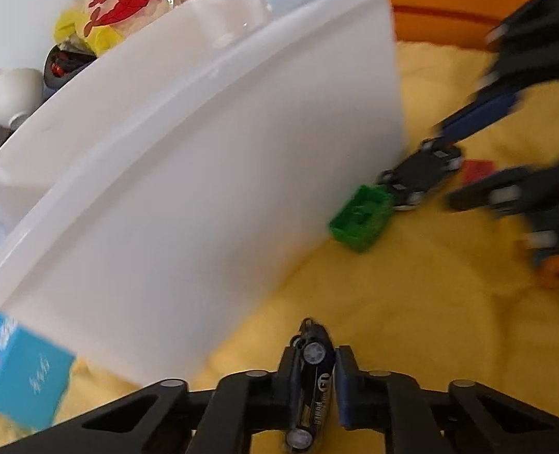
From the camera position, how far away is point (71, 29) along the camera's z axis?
17.22 inches

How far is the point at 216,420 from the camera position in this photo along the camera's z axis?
72mm

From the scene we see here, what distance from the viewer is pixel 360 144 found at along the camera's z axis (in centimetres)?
21.9

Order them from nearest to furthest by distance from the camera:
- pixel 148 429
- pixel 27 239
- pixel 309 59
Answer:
pixel 148 429 < pixel 27 239 < pixel 309 59

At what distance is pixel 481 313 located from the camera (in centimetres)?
16.3

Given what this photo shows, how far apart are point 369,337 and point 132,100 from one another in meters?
0.233

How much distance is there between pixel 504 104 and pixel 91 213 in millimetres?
185

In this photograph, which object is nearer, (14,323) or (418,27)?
(14,323)

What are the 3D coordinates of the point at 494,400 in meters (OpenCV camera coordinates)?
(0.051, 0.041, 0.076)

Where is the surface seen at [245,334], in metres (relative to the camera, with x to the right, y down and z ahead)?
(-0.020, 0.060, 0.212)

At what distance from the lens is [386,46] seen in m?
0.197

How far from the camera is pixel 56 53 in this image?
0.473 meters

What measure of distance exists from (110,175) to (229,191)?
0.062 meters

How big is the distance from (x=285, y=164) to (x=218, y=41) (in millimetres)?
170

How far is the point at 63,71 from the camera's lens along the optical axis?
447mm

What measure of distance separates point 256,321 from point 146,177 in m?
0.112

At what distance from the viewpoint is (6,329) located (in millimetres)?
217

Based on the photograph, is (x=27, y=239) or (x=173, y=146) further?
(x=173, y=146)

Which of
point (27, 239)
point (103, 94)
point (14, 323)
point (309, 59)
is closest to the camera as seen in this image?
point (27, 239)

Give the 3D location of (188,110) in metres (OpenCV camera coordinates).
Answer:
(-0.032, -0.040, 0.126)

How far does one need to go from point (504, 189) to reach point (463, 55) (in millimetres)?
222

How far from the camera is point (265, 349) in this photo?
202 millimetres

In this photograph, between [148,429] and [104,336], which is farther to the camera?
[104,336]
